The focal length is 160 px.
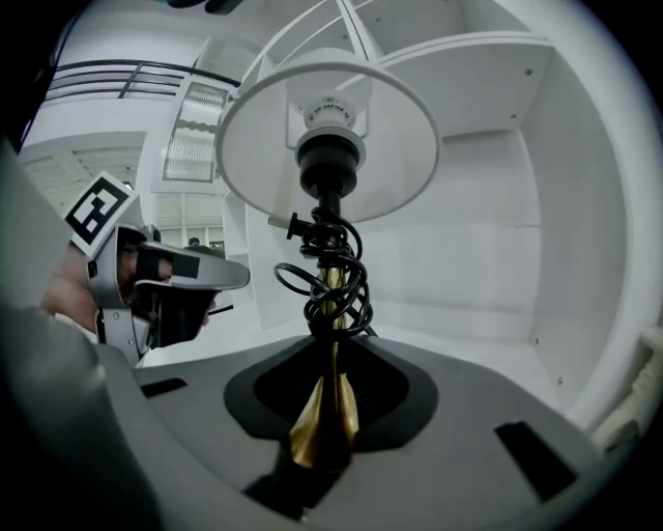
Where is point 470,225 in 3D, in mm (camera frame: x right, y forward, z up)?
(308, 281, 86)

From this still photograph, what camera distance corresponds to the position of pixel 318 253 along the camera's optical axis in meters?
0.10

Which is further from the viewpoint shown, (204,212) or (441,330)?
(204,212)

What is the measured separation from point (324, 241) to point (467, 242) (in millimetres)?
363

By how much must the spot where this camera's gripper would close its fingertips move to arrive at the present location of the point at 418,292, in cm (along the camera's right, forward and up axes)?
(22.7, 27.2, -2.4)

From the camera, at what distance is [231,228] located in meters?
0.58

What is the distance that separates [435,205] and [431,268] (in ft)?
0.50

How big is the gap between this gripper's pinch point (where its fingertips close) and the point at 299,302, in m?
0.48

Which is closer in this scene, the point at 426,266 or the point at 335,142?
the point at 335,142

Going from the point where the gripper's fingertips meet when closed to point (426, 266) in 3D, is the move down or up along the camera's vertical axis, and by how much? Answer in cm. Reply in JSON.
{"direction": "up", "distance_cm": 4.7}

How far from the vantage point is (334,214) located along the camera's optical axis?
0.343 feet

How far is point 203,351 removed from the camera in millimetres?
308

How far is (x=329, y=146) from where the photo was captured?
10.2 cm

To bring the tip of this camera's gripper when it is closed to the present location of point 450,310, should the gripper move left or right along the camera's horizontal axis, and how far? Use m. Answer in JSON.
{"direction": "right", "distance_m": 0.293}

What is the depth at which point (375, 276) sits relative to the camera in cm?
45.6

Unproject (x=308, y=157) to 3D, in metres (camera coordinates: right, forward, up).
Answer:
(-0.020, 0.105, 0.081)

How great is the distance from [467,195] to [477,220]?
0.06 m

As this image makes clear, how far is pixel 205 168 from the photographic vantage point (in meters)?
0.47

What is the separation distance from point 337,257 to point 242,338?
0.45 m

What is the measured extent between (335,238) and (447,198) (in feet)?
1.18

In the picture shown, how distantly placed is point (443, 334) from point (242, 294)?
2.477ft

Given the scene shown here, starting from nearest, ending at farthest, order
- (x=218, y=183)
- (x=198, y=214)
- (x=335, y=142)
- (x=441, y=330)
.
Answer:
(x=335, y=142) < (x=441, y=330) < (x=218, y=183) < (x=198, y=214)

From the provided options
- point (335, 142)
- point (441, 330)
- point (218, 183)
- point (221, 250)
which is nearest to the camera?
point (335, 142)

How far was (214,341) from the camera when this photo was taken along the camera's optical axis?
0.36 metres

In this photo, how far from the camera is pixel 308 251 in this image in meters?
0.10

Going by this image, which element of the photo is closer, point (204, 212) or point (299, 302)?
point (299, 302)

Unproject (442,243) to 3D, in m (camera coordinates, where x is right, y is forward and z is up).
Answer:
(0.260, 0.329, 0.049)
